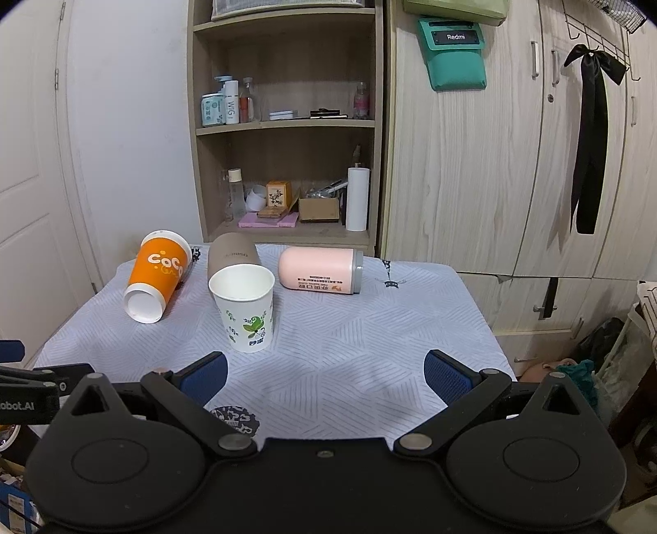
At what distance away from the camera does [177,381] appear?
0.090 m

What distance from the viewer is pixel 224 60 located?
73.7cm

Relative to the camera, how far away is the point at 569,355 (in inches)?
35.01

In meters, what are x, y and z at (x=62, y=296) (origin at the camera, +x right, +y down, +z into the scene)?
(-1.210, 0.055, 1.021)

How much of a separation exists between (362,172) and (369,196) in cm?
7.3

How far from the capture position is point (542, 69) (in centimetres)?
45.0

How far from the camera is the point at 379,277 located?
0.468m

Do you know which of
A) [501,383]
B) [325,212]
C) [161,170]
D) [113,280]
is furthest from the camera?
[161,170]

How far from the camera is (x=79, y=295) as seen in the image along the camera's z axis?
1143 millimetres

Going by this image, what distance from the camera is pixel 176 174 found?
1056 millimetres

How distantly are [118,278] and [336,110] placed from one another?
27.93 inches

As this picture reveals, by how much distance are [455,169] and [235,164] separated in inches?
27.91

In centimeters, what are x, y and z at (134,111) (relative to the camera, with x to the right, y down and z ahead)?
(-77.0, -69.9, 91.3)

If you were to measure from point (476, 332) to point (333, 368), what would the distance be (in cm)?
19.2

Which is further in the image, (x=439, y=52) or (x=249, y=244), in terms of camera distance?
(x=439, y=52)

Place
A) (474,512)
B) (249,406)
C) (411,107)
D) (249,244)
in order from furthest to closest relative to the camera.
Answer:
(411,107) > (249,244) > (249,406) > (474,512)

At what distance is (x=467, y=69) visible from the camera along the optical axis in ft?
1.560

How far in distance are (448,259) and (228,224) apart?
0.651 meters

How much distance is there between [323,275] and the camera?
40.3cm

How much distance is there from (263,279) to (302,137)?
759 mm

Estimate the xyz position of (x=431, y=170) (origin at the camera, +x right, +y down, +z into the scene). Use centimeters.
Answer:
(24.3, -25.9, 63.3)

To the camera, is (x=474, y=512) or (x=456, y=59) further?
(x=456, y=59)

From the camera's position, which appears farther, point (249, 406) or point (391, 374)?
point (391, 374)
